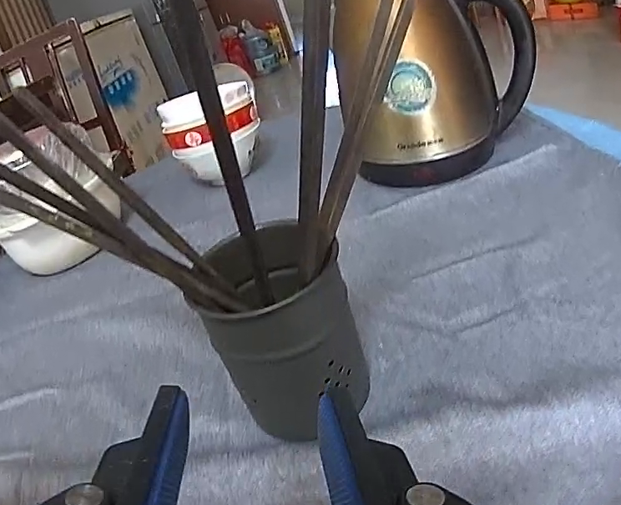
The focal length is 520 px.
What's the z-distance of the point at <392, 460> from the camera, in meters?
0.096m
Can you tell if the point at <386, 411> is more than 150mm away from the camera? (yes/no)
yes
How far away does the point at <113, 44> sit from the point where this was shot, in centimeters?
208.4cm
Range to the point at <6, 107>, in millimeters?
779mm
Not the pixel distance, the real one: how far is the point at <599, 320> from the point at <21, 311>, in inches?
21.5in
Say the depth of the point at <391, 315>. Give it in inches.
13.7in
